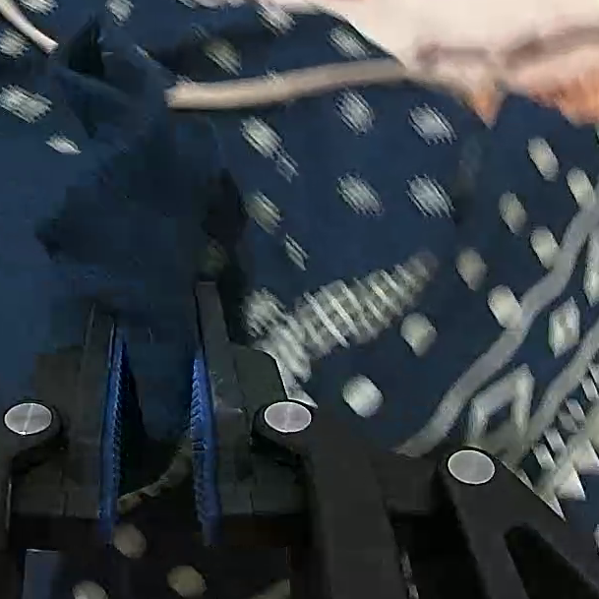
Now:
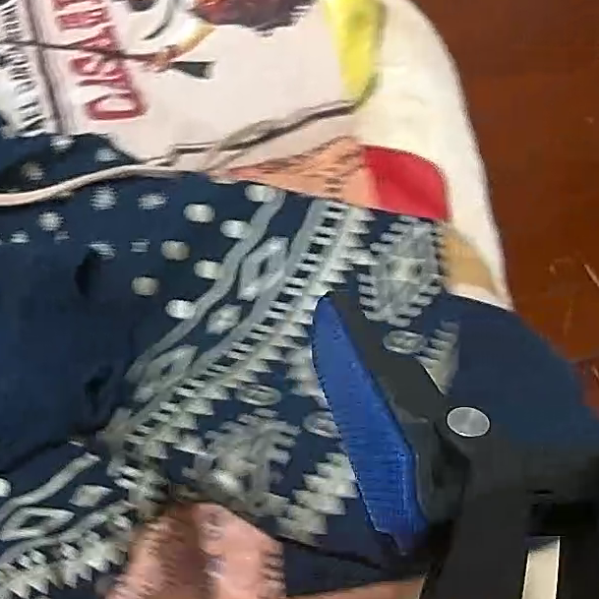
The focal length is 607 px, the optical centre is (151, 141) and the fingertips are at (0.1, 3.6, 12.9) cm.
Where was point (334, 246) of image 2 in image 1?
out of view
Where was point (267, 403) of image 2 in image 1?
out of view
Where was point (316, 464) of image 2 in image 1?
out of view
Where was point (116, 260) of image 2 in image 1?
[386, 215]
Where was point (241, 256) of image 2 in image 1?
[586, 232]
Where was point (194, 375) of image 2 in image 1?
[544, 423]
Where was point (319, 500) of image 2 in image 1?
out of view
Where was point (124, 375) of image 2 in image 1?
[432, 416]
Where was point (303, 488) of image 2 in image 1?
out of view
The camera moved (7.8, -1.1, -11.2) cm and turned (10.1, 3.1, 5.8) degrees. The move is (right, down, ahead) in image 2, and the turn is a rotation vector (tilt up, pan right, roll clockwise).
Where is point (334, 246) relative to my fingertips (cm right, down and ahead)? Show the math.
Same point in image 1: out of view, so can't triangulate
Estimated depth ≈ 24.0 cm
Right of the camera ≈ 7.6 cm
Down from the camera ≈ 4.3 cm
Offset = (right, down, depth) − fingertips = (7.6, 4.3, 24.0) − (0.1, 3.6, 12.9) = (7.5, 0.7, 11.1) cm
Between the fingers? no
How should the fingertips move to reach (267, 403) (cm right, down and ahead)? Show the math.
Same point in image 1: out of view, so can't triangulate
Estimated depth ≈ 19.2 cm
Right of the camera ≈ 4.0 cm
Down from the camera ≈ 9.0 cm
Offset = (right, down, depth) − fingertips = (4.0, 9.0, 19.2) − (0.1, 3.6, 12.9) = (3.9, 5.4, 6.3) cm
Between the fingers? no
